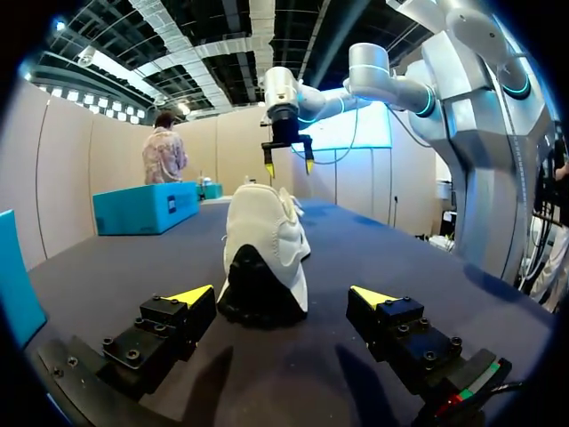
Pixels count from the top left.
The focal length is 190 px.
* **larger camera distance the surface at (377, 366) or the surface at (436, 196):** the surface at (436, 196)
* **the surface at (439, 166) vs the surface at (295, 229) farther:** the surface at (439, 166)
* **the surface at (189, 172) farther than the surface at (324, 249) by:** 2.1 m
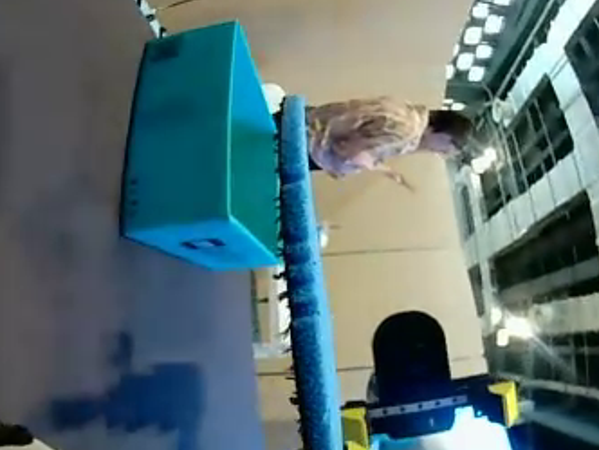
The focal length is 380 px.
* **larger camera distance the surface at (103, 185) or the surface at (533, 248):** the surface at (533, 248)
* **the surface at (533, 87) vs the surface at (361, 335) farther:** the surface at (533, 87)
* **the surface at (578, 123) farther than the surface at (354, 299) by:** 1.7 m
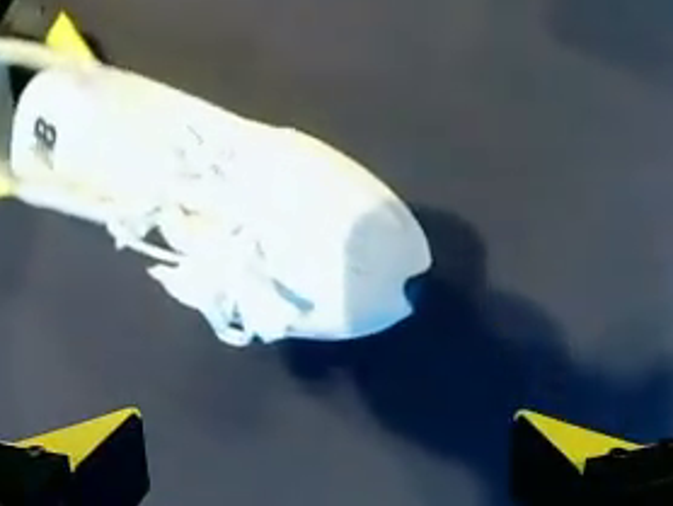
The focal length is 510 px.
* **larger camera distance the surface at (279, 13) or the surface at (187, 156):** the surface at (279, 13)
* **the surface at (475, 391) vs the surface at (361, 221) farther:** the surface at (475, 391)
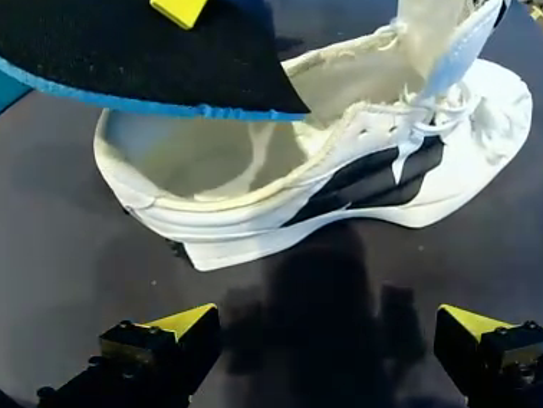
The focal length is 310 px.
* **larger camera distance the surface at (105, 155) or the surface at (142, 226):** the surface at (142, 226)
* **the surface at (256, 196) vs the surface at (217, 102) farther:** the surface at (256, 196)
